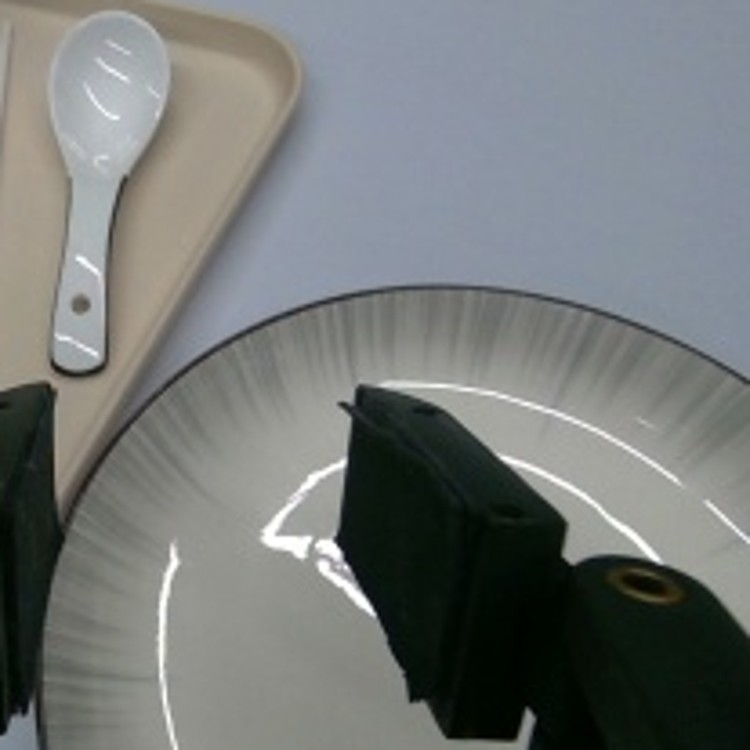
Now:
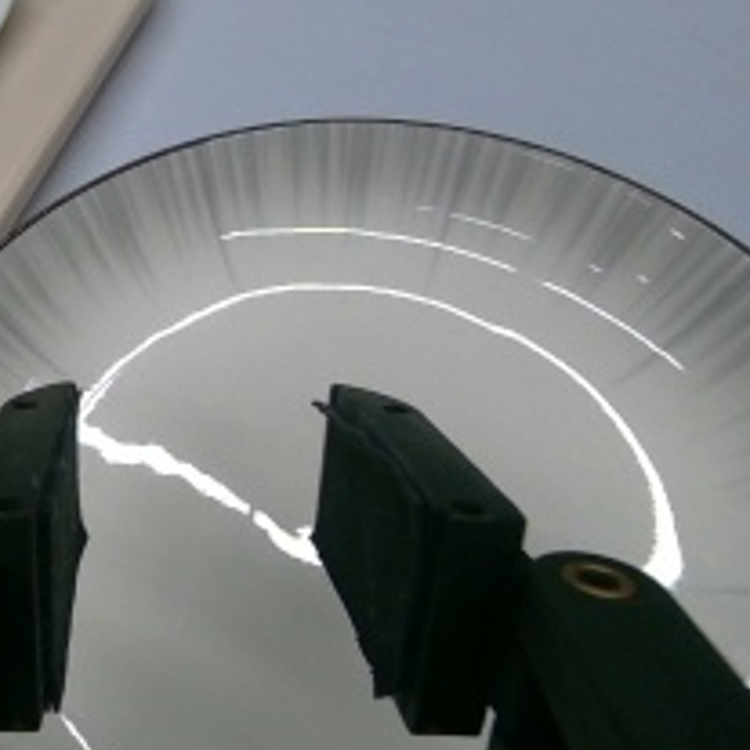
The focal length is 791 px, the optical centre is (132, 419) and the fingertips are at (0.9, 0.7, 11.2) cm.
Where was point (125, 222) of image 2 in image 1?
[273, 366]
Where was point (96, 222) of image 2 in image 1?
[248, 365]
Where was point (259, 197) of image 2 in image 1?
[393, 351]
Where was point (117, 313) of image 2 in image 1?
[260, 445]
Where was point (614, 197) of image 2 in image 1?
[726, 389]
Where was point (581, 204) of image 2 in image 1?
[693, 391]
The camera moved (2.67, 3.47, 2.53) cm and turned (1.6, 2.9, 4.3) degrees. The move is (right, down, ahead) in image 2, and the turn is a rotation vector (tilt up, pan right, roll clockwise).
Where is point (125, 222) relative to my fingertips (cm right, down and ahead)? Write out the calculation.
In image 1: (273, 366)
Lens distortion: small
Without the rotation = (273, 366) rotated by (-1.6, -2.9, -4.3) degrees = (228, 380)
Disparity in y = 380 − 222 = 158 px
Pixels from centre = 380 − 419 = -39 px
Depth = (focal length × move down − pixels from centre × move ahead) / disparity = (791 × 3.47 − (-39) × 2.53) / 158 = (2744.77 − (-98.67)) / 158 = 2843.44 / 158 = 18.0 cm
Right of the camera = (x − centre x) × depth / focal length = (125 − 132) × 18.0 / 791 = -0.2 cm
Down from the camera = (y − centre y) × depth / focal length = (222 − 419) × 18.0 / 791 = -4.5 cm
From the fingertips = (right, down, depth) − fingertips = (-0.2, -4.5, 18.0) − (0.9, 0.7, 11.2) = (-1.1, -5.2, 6.8) cm
Between the fingers? no
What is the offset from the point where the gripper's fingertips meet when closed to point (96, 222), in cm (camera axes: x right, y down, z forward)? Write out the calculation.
In image 1: (248, 365)
Lens distortion: small
Without the rotation = (248, 365) rotated by (-1.6, -2.9, -4.3) degrees = (204, 380)
Disparity in y = 380 − 222 = 158 px
Pixels from centre = 380 − 419 = -39 px
Depth = (focal length × move down − pixels from centre × move ahead) / disparity = (791 × 3.47 − (-39) × 2.53) / 158 = (2744.77 − (-98.67)) / 158 = 2843.44 / 158 = 18.0 cm
Right of the camera = (x − centre x) × depth / focal length = (96 − 132) × 18.0 / 791 = -0.8 cm
Down from the camera = (y − centre y) × depth / focal length = (222 − 419) × 18.0 / 791 = -4.5 cm
From the fingertips = (right, down, depth) − fingertips = (-0.8, -4.5, 18.0) − (0.9, 0.7, 11.2) = (-1.7, -5.2, 6.8) cm
Between the fingers? no
